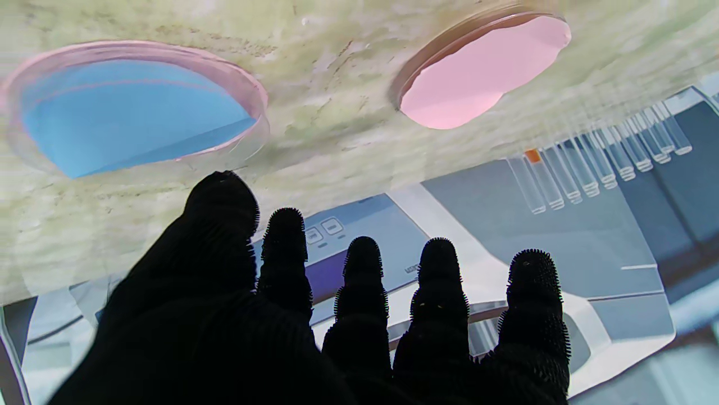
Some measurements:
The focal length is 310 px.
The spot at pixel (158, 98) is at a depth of 0.12 m.
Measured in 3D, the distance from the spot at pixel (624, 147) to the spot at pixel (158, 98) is 0.74 m.
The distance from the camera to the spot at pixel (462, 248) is 0.53 m.
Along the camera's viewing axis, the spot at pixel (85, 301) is 0.52 m out.
